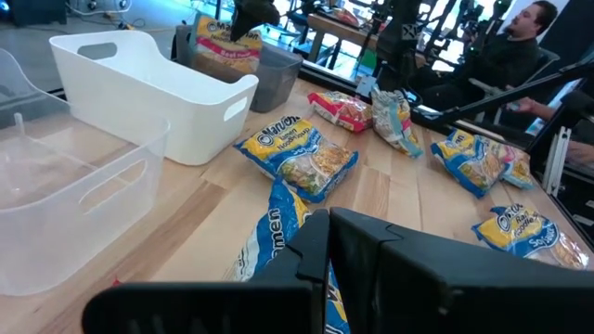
### So is the blue-trimmed Maruchan packet at (293, 154) left of the fingers, or right of them?
left

### So is the white bin at (133, 83) left of the fingers, or right of them?
left

### Which direction, up or down in its own view, must the hand go to point right at the white bin at (133, 83)?
up

### How much further along its pointing direction must the tool tip go to reach the level of the white bin at (133, 83) in centimetres? Round it.
21 centimetres

### Report the distance the blue-trimmed Maruchan packet at (293, 154) lies ahead of the fingertips along the gripper's heading. (Unit: centimetres) Round it.
25 centimetres

